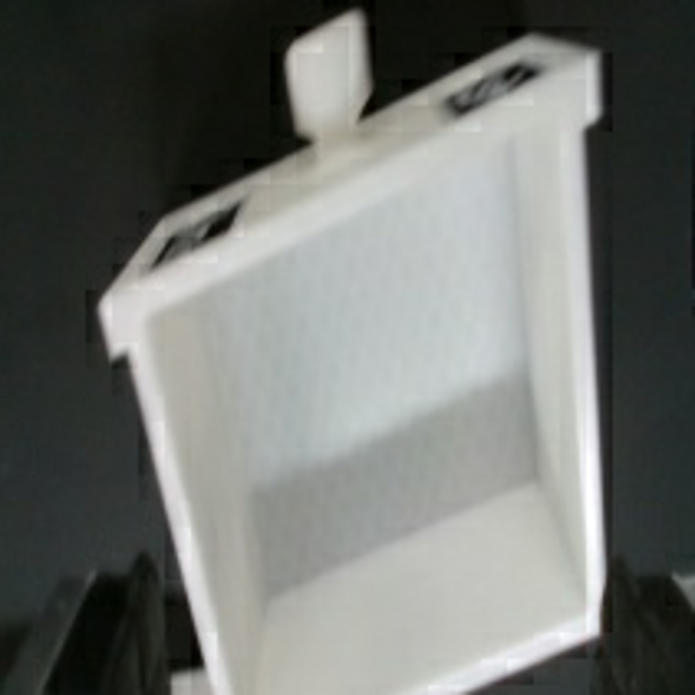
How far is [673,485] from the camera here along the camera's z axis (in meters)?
0.178

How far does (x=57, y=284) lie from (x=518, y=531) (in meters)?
0.148

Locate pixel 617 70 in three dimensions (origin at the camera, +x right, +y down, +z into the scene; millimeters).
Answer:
(78, -45, 150)

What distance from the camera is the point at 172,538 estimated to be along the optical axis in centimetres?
18.0

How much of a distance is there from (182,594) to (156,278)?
8.8 cm

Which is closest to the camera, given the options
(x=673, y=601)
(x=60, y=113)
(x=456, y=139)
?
(x=673, y=601)

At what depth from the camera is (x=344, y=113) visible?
12.8cm

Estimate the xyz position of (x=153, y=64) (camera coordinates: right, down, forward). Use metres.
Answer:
(-0.055, -0.045, 0.148)

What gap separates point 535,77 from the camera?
0.377 feet

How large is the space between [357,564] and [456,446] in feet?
0.133

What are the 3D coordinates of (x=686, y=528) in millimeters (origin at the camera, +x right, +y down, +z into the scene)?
(119, 36, 182)

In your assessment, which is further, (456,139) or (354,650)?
(354,650)

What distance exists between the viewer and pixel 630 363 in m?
0.169

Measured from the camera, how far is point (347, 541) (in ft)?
0.586

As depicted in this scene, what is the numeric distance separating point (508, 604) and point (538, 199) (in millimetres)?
63

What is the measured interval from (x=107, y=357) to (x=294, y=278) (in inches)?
2.41

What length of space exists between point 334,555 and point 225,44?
0.099 metres

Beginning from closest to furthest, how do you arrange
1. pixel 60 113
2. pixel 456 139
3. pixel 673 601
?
1. pixel 673 601
2. pixel 456 139
3. pixel 60 113

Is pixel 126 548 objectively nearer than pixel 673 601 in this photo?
No

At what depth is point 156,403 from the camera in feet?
0.405

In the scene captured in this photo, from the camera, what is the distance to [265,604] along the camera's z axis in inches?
7.00

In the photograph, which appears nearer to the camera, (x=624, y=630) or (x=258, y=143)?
(x=624, y=630)

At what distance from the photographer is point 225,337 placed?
165mm
